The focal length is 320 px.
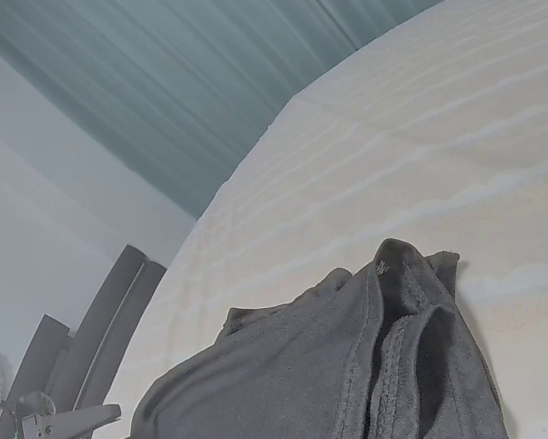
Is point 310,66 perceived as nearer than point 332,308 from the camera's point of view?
No

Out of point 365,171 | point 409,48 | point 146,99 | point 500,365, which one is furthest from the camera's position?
point 146,99

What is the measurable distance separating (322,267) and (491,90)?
0.228 meters

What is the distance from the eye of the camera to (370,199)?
0.275m

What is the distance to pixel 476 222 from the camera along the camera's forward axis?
0.533ft

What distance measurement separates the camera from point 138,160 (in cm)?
232.0

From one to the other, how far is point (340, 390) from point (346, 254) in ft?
0.436

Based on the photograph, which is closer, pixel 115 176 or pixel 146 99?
pixel 146 99

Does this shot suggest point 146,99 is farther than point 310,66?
Yes

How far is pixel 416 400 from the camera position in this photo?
9.7 cm

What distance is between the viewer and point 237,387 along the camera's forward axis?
0.676 feet

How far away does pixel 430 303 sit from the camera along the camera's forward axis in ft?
0.414

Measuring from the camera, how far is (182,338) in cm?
42.9

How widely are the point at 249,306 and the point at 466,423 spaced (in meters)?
0.255

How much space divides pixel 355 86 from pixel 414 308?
65.0 cm

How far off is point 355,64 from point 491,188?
91.7 cm

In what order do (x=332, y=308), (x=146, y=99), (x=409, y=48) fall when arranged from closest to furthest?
(x=332, y=308)
(x=409, y=48)
(x=146, y=99)

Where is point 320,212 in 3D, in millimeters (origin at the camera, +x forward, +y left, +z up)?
(336, -47, 8)

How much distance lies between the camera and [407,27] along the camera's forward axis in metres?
0.926

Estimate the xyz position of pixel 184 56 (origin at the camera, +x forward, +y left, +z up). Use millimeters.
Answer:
(1730, 500, 843)

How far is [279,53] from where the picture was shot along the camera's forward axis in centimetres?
156.5

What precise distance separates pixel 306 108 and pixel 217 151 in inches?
49.14

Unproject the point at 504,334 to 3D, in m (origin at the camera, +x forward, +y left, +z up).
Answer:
(0.105, -0.095, -0.045)
